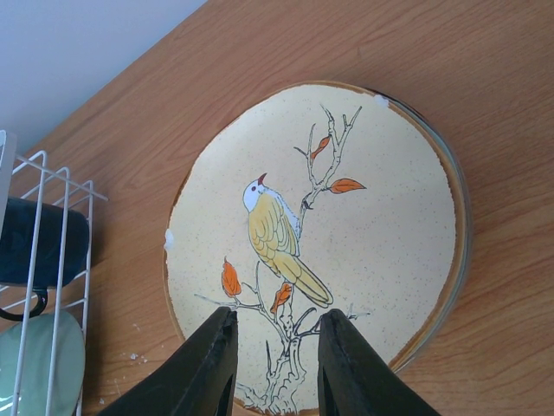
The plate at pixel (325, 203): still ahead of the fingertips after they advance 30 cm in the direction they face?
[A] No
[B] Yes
[A] No
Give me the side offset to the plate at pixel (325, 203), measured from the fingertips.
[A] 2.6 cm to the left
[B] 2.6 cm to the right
[B] 2.6 cm to the right
